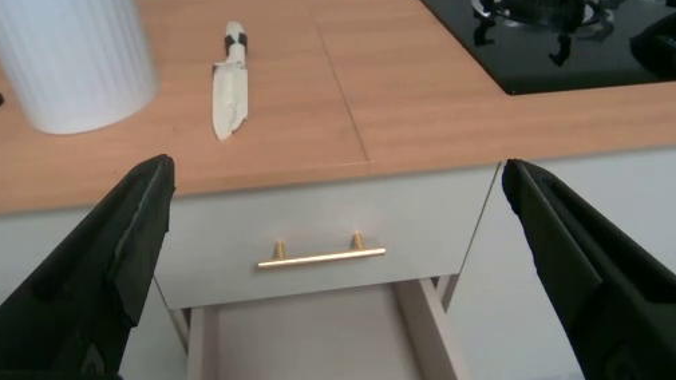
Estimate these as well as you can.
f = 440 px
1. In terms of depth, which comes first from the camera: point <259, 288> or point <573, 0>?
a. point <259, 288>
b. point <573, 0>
a. point <259, 288>
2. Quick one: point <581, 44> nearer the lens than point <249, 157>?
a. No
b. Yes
a. No
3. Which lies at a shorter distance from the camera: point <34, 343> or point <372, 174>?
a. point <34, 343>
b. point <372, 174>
a. point <34, 343>
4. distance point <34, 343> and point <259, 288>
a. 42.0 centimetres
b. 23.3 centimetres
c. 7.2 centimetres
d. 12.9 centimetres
a. 42.0 centimetres
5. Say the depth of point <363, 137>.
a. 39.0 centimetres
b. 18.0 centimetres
a. 39.0 centimetres
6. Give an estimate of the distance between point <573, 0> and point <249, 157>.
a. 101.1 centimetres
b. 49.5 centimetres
b. 49.5 centimetres
